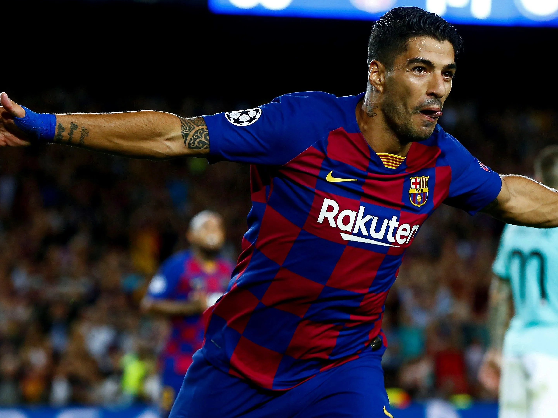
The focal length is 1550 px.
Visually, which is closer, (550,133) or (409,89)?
(409,89)

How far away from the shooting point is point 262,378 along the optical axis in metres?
6.24

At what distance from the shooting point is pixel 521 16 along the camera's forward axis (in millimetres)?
21234

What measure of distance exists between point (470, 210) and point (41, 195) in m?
17.0

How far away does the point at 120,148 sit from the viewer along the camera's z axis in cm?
539

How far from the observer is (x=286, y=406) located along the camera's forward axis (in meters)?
6.19

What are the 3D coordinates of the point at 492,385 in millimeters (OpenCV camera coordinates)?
(1451, 1198, 10495)

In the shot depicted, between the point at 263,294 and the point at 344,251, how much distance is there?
381 millimetres

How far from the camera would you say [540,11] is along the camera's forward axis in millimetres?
21417

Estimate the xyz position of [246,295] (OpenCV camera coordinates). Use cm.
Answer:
(-13, 35, 635)

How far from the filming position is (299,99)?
6249mm

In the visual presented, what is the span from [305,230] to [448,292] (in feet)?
51.8

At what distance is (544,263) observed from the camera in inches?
364

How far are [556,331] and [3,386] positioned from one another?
9.57 meters

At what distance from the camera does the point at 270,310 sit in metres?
6.25

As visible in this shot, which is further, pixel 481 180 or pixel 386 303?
pixel 386 303

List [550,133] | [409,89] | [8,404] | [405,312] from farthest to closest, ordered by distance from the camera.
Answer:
[550,133] → [405,312] → [8,404] → [409,89]

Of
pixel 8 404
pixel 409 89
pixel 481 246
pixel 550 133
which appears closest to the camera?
pixel 409 89

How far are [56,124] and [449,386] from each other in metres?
14.1

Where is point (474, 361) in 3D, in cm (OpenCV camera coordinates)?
(247, 193, 1950)

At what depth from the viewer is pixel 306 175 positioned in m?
6.11

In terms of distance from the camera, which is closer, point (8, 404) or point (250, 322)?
point (250, 322)

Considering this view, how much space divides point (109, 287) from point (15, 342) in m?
2.50
